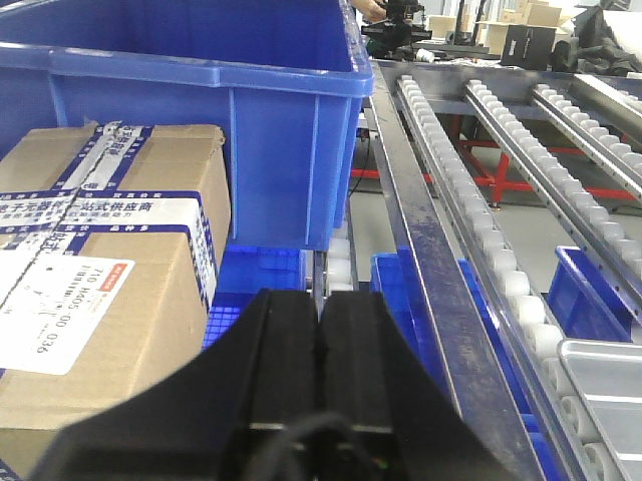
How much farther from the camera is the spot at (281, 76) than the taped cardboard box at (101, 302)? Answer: 107 mm
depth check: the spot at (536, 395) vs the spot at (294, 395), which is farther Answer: The spot at (536, 395)
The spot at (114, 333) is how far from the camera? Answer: 228 mm
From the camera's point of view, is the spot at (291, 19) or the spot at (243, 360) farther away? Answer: The spot at (291, 19)
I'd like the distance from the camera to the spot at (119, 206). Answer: 306 mm
